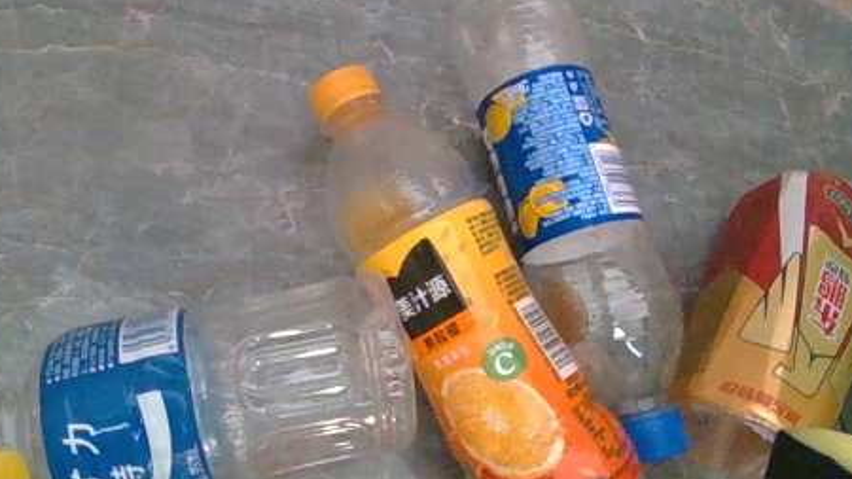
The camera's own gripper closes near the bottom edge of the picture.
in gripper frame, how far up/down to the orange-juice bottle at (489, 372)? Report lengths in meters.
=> 0.107 m down
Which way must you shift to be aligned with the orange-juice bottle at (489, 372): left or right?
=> right
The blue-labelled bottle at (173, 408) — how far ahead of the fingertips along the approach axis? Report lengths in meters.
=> 0.110 m
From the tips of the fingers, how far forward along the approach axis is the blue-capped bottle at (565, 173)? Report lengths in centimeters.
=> 22.4 cm
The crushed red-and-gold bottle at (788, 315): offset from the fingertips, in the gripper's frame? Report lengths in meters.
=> 0.166 m to the right, 0.111 m down, 0.193 m forward
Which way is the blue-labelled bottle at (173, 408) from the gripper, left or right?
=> left
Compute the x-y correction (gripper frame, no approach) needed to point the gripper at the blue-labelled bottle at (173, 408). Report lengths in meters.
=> 0.070 m to the left, 0.090 m down
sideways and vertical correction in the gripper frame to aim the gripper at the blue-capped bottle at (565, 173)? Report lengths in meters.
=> 0.072 m to the right, 0.060 m down
